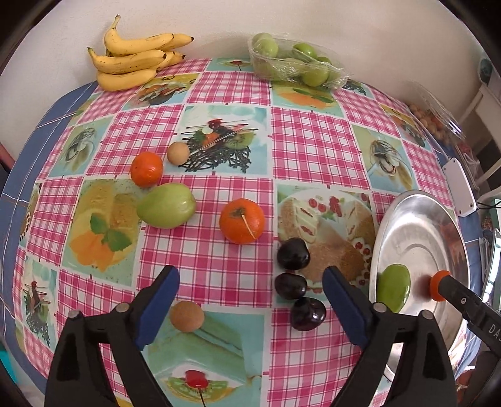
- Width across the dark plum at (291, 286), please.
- around 25 millimetres
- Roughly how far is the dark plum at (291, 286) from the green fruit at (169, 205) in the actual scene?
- around 114 millimetres
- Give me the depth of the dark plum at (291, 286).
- around 135 millimetres
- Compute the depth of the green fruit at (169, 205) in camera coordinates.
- around 145 millimetres
